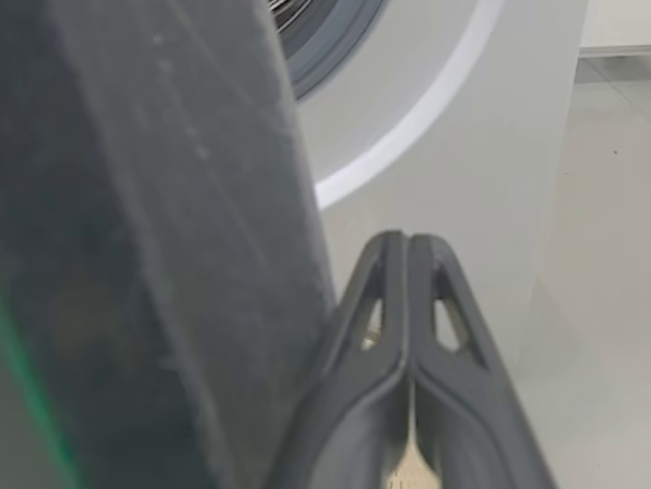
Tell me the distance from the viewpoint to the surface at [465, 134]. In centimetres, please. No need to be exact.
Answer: 48
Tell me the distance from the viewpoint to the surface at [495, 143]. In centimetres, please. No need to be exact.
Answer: 50
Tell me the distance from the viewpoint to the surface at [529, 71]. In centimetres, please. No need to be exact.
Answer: 46
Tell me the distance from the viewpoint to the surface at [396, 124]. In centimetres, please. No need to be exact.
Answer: 48
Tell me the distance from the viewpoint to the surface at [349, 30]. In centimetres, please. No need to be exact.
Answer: 43
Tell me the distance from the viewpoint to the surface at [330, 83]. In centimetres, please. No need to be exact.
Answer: 46
